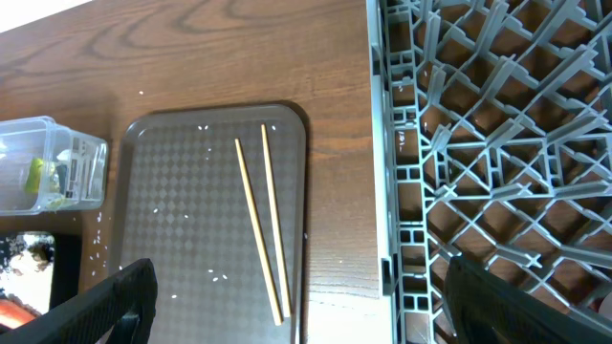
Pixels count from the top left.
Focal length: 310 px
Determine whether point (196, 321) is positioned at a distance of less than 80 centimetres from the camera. yes
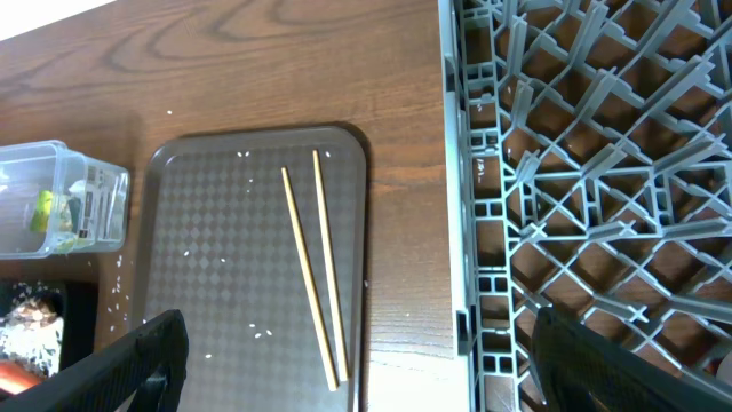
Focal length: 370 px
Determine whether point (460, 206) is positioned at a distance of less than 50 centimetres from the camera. yes
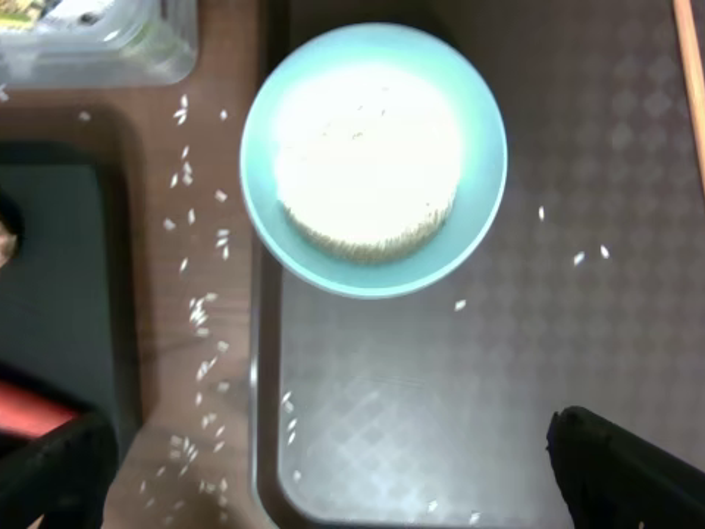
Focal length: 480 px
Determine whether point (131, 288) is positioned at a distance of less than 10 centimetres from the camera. no
